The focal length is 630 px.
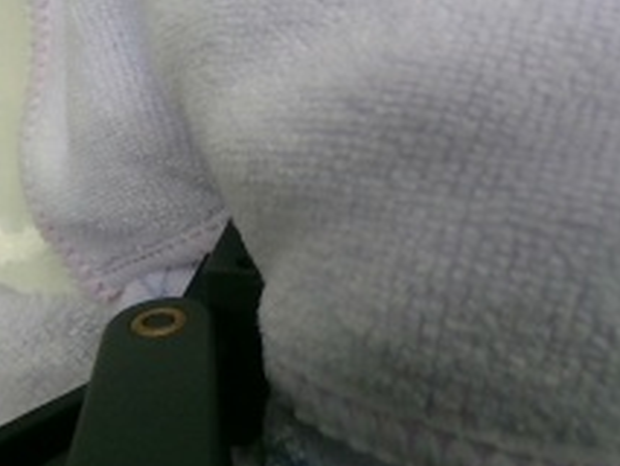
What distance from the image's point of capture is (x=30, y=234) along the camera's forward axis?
0.127 m

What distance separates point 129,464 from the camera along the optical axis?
56mm

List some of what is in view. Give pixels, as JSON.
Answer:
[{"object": "white towel", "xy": [493, 193]}]

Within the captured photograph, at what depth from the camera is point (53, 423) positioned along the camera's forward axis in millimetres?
76

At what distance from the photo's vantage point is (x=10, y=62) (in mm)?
139

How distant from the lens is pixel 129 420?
0.201ft

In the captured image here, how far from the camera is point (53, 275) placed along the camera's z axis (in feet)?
0.394
